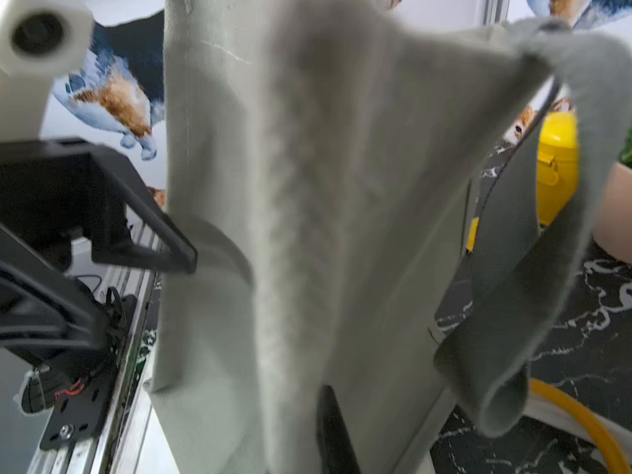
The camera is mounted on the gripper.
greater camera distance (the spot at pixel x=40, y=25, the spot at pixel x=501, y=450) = spot at pixel x=501, y=450
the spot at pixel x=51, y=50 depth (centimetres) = 12.6
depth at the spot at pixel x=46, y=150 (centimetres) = 14.8
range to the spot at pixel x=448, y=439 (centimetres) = 28.7
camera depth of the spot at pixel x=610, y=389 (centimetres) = 28.5
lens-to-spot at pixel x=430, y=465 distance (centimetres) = 27.6
